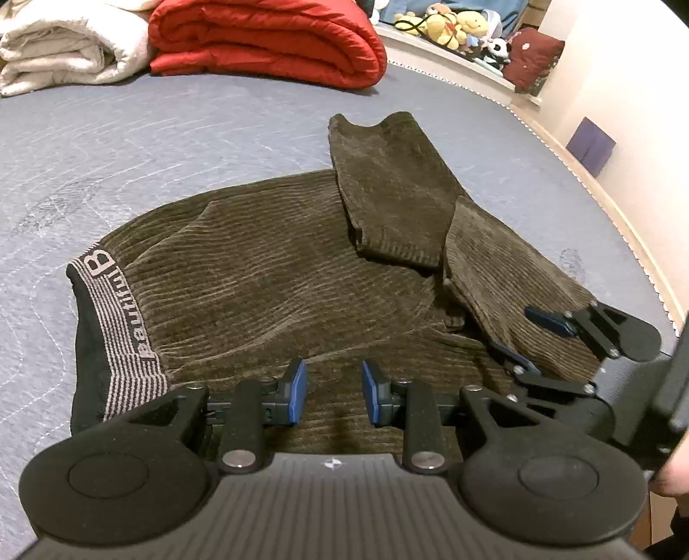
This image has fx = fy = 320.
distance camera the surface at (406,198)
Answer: Around 0.384 meters
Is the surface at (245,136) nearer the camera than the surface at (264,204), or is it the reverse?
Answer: The surface at (264,204)
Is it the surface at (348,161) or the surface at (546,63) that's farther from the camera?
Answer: The surface at (546,63)
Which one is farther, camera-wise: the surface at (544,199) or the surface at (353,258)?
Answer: The surface at (544,199)
